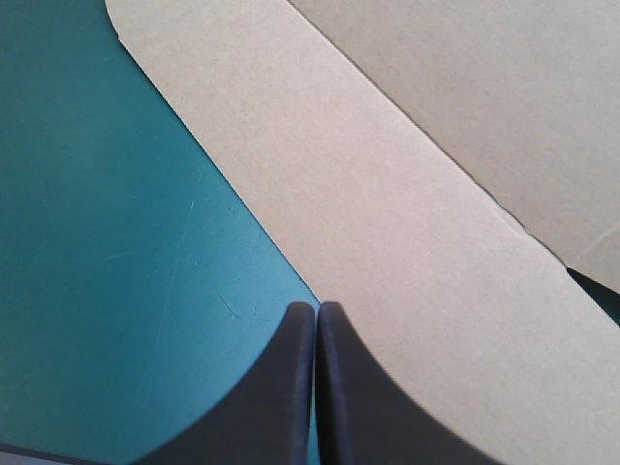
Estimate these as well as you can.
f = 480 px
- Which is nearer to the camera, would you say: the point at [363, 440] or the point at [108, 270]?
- The point at [363, 440].
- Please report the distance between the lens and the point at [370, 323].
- ~8.9 inches.
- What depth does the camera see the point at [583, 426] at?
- ~8.1 inches.
